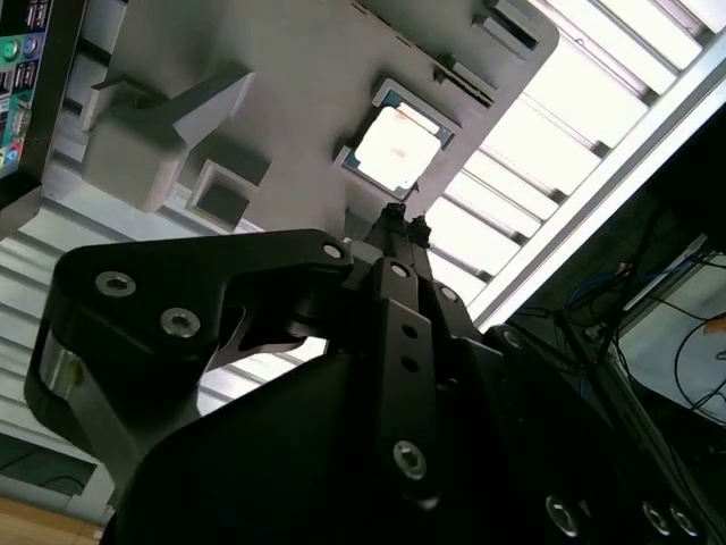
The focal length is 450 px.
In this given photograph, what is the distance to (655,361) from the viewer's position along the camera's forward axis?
1.335m

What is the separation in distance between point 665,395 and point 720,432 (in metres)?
0.395

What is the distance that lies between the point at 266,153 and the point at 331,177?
46 millimetres

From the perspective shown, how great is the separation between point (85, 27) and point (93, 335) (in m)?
0.275

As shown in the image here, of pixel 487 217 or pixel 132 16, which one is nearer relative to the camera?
pixel 132 16

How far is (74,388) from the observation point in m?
0.076

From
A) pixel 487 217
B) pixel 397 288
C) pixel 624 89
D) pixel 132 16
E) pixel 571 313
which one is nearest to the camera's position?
pixel 397 288

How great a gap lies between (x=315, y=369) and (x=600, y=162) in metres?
0.292

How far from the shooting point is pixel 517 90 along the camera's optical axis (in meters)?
0.270

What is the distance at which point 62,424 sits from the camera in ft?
0.269

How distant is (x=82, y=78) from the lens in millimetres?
277

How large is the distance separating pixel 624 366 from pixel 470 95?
1.027 meters

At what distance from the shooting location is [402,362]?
85 millimetres

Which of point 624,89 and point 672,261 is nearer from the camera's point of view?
point 624,89

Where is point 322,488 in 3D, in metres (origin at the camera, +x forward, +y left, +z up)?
(0.062, 0.005, -0.030)

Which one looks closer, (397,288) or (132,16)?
(397,288)

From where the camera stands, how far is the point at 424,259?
14.9 centimetres

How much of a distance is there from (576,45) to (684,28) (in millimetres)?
60

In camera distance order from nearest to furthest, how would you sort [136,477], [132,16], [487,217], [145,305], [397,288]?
[136,477] < [145,305] < [397,288] < [132,16] < [487,217]

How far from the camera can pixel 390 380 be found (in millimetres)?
77

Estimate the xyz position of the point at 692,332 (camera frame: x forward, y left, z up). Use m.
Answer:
(1.268, -0.945, -0.176)

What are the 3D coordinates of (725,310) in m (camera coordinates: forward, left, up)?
(1.220, -1.000, -0.110)

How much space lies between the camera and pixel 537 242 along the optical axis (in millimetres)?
334
